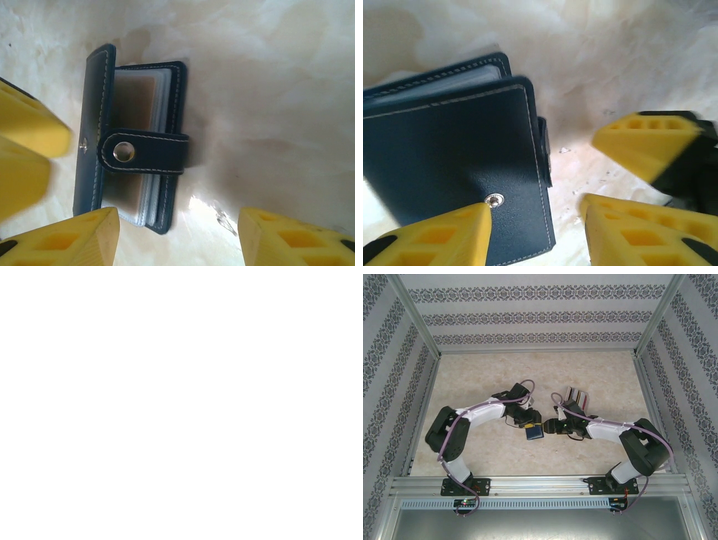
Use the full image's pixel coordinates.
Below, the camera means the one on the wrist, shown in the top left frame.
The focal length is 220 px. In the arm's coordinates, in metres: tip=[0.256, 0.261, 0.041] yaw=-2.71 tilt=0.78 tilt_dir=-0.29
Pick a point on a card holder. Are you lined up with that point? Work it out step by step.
Card holder: pixel (134, 150)
Where the gripper would land if lowered straight down: (212, 201)
Offset right in the picture ≈ -0.026 m
Offset up in the picture ≈ 0.028 m
Picture right, in the arm's axes = (cos(yaw), sin(yaw)) = (cos(-2.71), sin(-2.71)) = (-0.908, -0.418)
Picture up, in the arm's axes = (-sin(yaw), cos(yaw)) = (0.418, -0.908)
Move = offset right * picture right + offset up * picture up = -0.026 * (-0.908, -0.418) + 0.028 * (0.418, -0.908) = (0.035, -0.015) m
New position = tip + move = (0.256, 0.261) + (0.035, -0.015) = (0.291, 0.246) m
Length of the move = sqrt(0.035^2 + (-0.015)^2) = 0.038 m
Lined up (within 0.02 m)? 0.038 >= 0.02, so no
